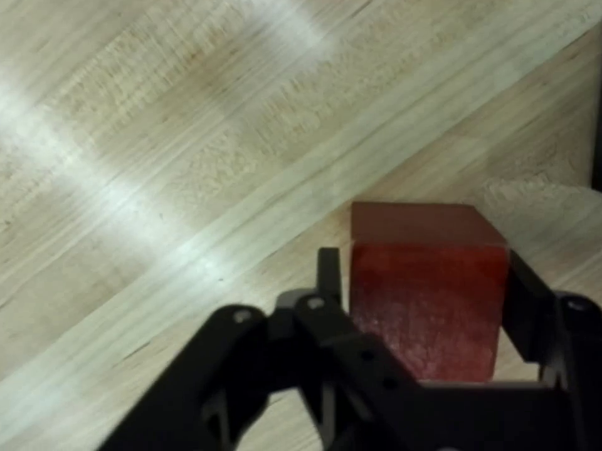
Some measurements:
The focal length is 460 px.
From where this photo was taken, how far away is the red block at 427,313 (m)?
0.148 meters
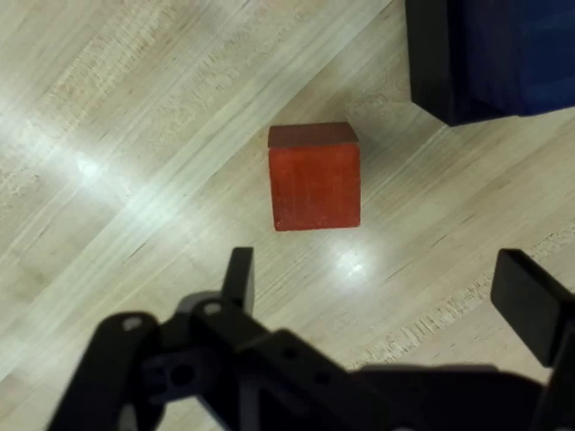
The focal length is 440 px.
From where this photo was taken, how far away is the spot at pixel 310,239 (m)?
0.312 meters
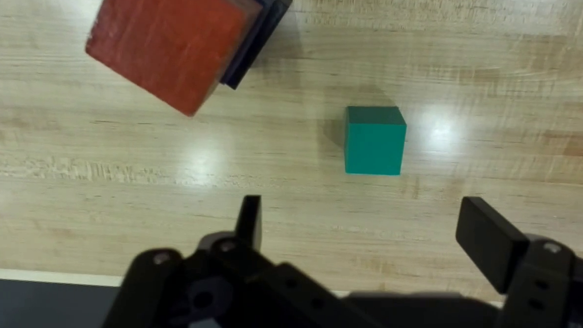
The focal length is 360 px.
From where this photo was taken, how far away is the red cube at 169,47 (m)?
0.141 meters
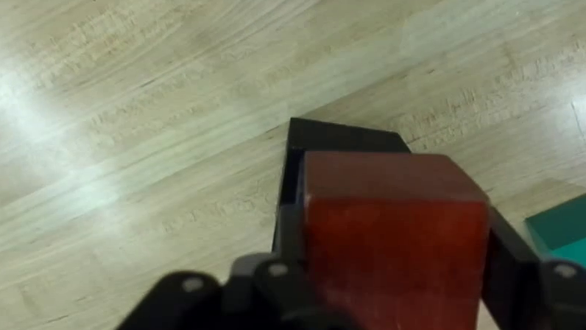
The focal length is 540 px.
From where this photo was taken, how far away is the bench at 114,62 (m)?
0.323 meters
